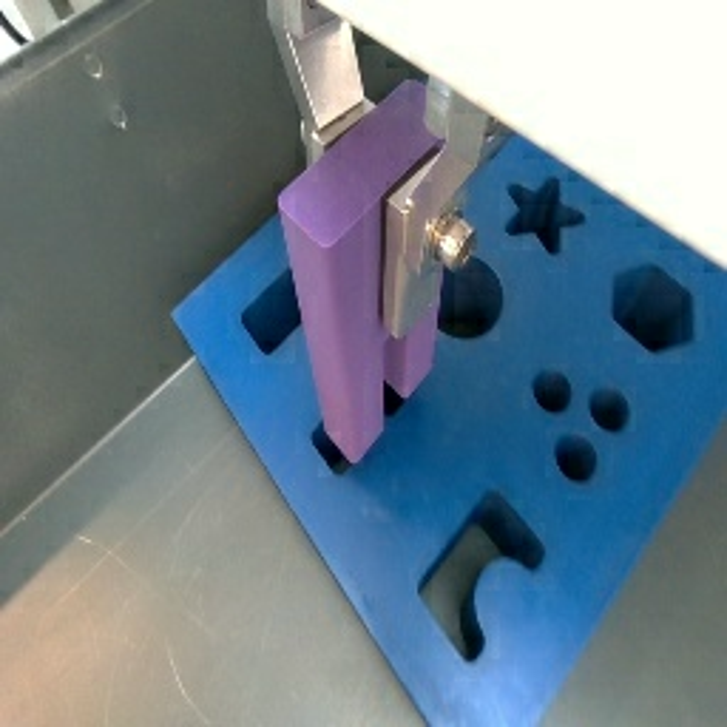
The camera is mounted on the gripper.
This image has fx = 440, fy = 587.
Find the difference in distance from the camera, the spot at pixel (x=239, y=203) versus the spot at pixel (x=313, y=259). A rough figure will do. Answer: Around 16cm, I think.
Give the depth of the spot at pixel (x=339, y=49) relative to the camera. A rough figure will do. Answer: About 12cm.
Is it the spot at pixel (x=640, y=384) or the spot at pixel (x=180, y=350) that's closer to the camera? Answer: The spot at pixel (x=640, y=384), it seems.
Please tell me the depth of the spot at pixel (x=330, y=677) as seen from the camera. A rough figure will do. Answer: Looks like 22cm.
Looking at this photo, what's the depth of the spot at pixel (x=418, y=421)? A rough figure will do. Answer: 22cm, roughly.
